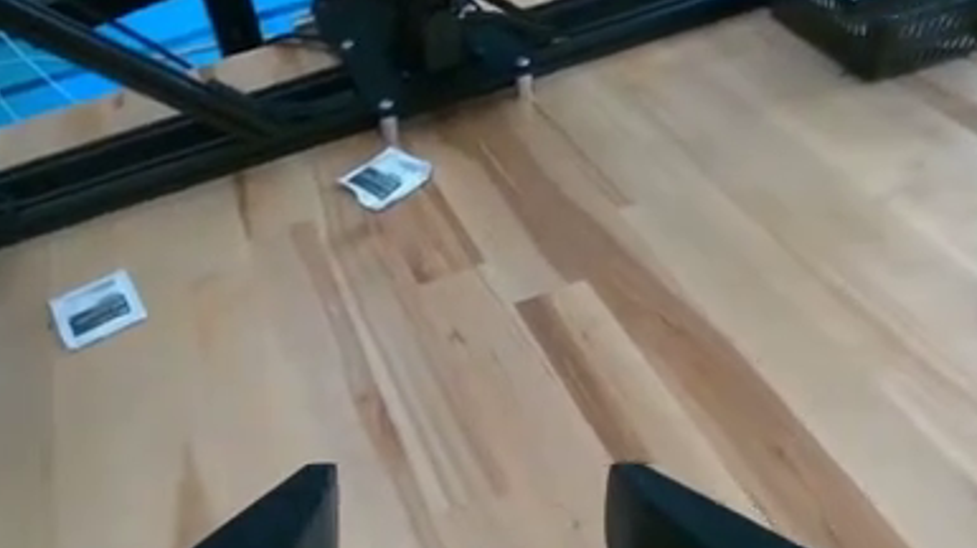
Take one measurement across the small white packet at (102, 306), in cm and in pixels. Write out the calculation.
Physical size ≈ 5.2 cm
Edge pixels: (58, 327), (136, 292)
Apparent size = √((136 - 58)² + (327 - 292)²) = 85 px
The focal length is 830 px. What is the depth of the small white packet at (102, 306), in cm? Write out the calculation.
Depth = focal length × physical size / apparent size = 830 × 5.2 / 85 = 50.8 cm
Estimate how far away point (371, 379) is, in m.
0.438
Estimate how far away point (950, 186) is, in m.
0.468
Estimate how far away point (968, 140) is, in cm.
49.3
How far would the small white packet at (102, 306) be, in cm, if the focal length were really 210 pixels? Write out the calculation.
Depth = focal length × physical size / apparent size = 210 × 5.2 / 85 = 12.8 cm
